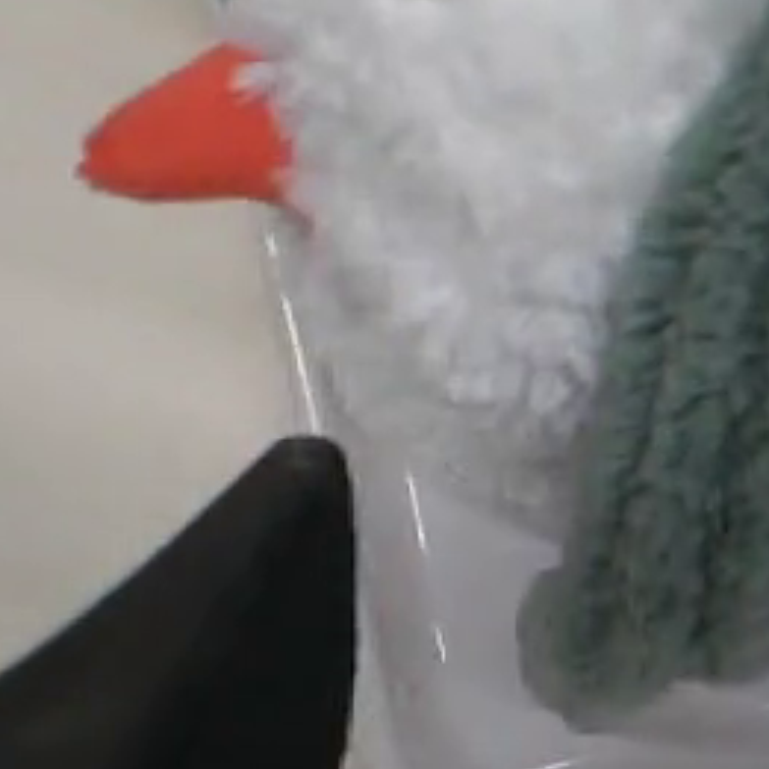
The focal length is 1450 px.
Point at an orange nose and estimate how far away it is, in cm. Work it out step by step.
Pixel: (192, 139)
Edge pixels: (105, 120), (279, 124)
Apparent size = √((279 − 105)² + (124 − 120)²) = 174 px
Real size ≈ 2.2 cm
Depth = focal length × real size ÷ apparent size = 1450 × 2.2 ÷ 174 = 18.3 cm
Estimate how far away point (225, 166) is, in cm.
17.9
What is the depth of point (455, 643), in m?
0.318
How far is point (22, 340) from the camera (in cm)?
33.7
